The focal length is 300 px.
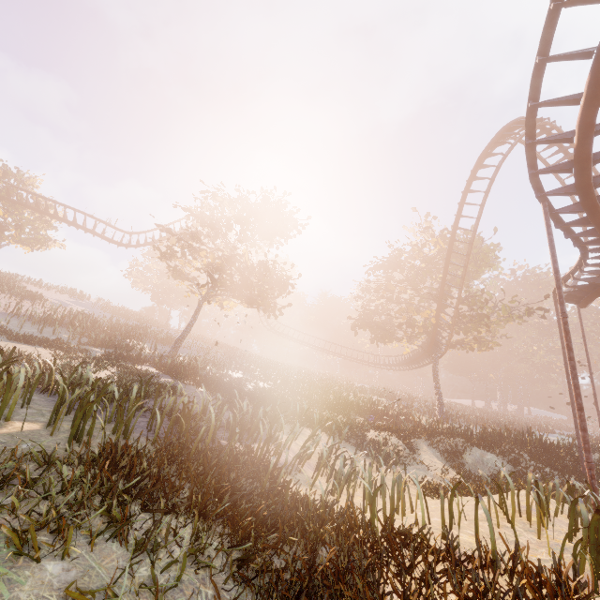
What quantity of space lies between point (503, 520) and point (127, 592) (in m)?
7.10

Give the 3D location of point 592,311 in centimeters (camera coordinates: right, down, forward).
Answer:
(7088, 284, 7281)

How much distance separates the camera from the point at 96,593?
8.74 ft

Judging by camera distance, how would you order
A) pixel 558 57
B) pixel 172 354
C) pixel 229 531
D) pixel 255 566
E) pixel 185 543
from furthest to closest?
1. pixel 172 354
2. pixel 558 57
3. pixel 229 531
4. pixel 255 566
5. pixel 185 543

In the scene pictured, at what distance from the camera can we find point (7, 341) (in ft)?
50.8

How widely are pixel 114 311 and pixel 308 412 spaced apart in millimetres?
39050

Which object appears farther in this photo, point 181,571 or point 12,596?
point 181,571

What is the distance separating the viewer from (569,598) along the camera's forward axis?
3.36 metres

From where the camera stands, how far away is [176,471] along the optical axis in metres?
5.09

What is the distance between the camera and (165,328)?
51.4m

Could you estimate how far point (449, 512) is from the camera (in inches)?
220

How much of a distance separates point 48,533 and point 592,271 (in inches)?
741

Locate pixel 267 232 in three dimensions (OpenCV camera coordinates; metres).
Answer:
(-2.61, -5.42, 24.25)

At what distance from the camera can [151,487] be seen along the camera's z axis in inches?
160

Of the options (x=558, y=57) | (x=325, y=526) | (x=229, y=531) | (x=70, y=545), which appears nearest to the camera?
(x=70, y=545)

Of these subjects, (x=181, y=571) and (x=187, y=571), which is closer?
(x=181, y=571)

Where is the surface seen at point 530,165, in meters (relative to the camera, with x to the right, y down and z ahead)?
(7.04, -4.11, 9.17)

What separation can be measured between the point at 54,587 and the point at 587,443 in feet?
36.1

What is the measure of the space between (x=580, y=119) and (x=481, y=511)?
949 cm

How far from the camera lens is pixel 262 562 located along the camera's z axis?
402cm

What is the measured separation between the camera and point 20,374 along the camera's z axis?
19.8 ft

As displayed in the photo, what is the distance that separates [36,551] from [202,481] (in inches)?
93.5

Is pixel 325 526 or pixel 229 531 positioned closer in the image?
pixel 229 531
